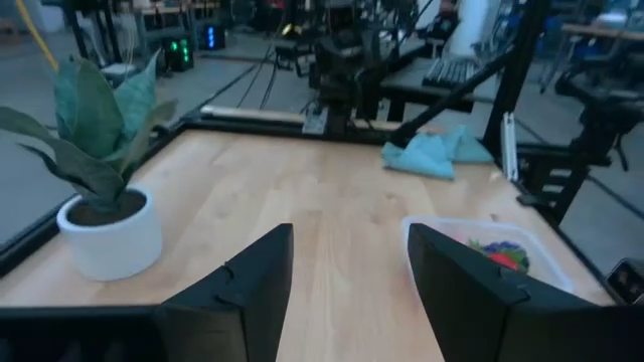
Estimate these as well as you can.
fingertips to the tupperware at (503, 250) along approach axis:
9.1 inches
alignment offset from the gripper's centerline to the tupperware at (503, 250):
7.8 inches right / 5.8 inches down
